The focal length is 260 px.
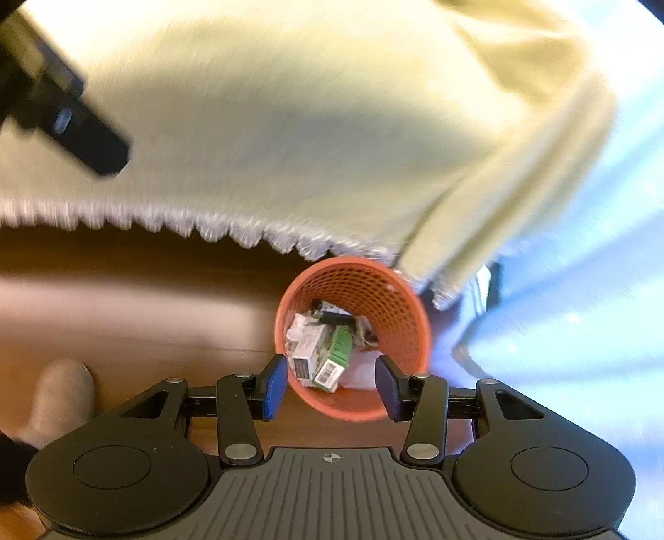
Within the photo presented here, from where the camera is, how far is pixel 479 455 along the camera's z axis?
4.6 centimetres

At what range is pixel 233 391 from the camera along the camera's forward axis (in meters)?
0.08

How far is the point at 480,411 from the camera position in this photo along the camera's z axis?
0.07 m

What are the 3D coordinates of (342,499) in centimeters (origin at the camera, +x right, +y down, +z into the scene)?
(0.3, 4.4, 4.0)

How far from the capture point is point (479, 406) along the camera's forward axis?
0.07 metres

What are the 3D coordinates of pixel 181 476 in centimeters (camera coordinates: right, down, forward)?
(-3.2, 4.3, 4.0)

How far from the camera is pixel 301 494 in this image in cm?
4.2

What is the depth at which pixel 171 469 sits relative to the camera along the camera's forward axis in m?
0.04

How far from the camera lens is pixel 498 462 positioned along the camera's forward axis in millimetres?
43

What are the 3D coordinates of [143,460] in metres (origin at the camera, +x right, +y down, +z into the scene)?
(-0.044, 0.043, 0.041)

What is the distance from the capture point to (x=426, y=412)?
2.55 inches

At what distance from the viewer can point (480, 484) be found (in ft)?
0.12
